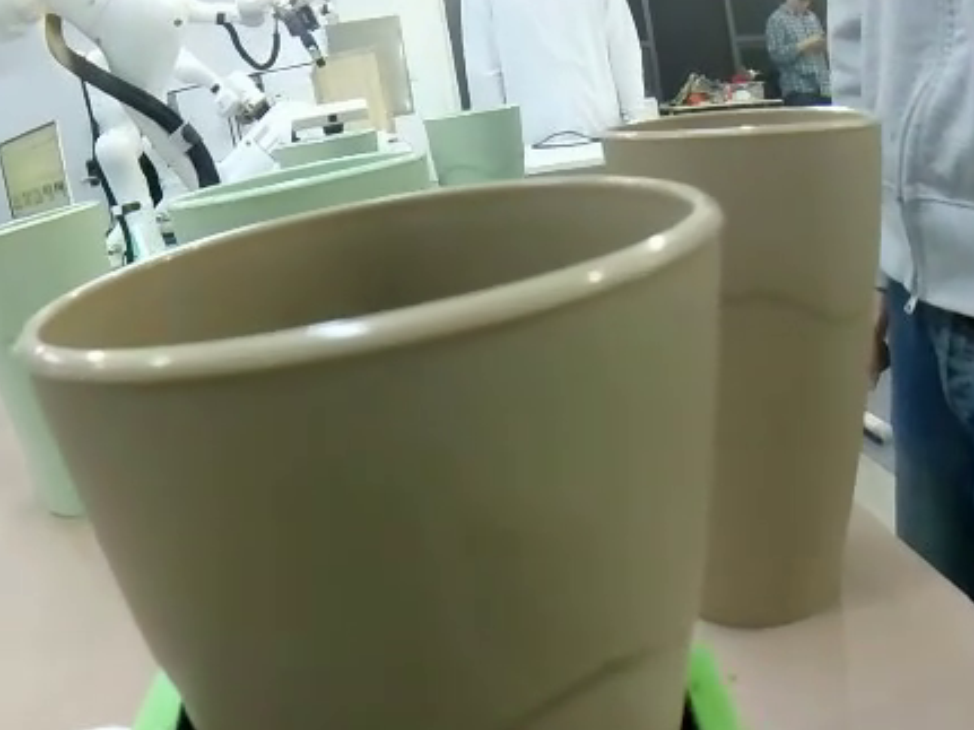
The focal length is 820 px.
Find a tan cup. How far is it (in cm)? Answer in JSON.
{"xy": [387, 444], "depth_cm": 6.1}
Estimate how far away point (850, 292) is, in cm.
18.8
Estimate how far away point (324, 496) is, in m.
0.063
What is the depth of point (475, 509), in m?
0.063
